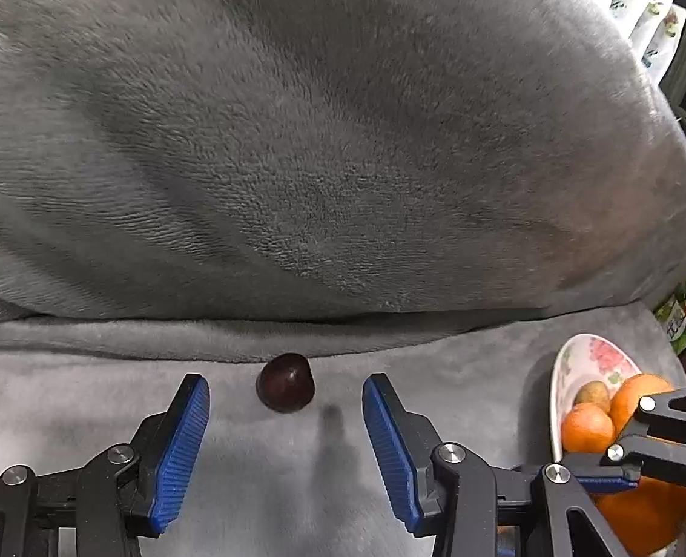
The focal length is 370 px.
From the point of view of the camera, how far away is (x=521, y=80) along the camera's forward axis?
0.295 feet

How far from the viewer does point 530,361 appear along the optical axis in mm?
232

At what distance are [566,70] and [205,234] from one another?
5.01 inches

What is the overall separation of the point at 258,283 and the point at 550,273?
163 millimetres

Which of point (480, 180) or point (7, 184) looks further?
point (480, 180)

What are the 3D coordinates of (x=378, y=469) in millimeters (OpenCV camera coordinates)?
(18, 83, 147)

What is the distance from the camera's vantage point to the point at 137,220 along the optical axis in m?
0.09

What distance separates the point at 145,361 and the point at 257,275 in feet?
0.22

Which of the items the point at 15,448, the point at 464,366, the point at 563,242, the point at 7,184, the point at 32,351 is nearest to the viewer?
the point at 7,184

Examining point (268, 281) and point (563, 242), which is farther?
point (563, 242)

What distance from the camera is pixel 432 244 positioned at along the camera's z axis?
13.7 cm

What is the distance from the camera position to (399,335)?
201 millimetres

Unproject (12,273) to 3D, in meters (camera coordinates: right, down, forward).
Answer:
(-0.115, -0.003, 0.093)

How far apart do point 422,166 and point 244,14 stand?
0.07 m

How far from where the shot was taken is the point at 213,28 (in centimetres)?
6.1

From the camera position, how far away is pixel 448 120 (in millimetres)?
95

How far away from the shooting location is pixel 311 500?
0.13 meters

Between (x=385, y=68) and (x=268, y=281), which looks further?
(x=268, y=281)

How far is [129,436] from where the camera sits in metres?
0.12

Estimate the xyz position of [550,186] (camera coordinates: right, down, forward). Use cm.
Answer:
(8.4, -3.6, 13.0)

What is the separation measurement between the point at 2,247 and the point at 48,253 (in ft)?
0.06

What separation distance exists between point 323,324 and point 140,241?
10.5cm

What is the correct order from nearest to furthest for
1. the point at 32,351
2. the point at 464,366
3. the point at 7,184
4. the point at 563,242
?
the point at 7,184
the point at 32,351
the point at 563,242
the point at 464,366
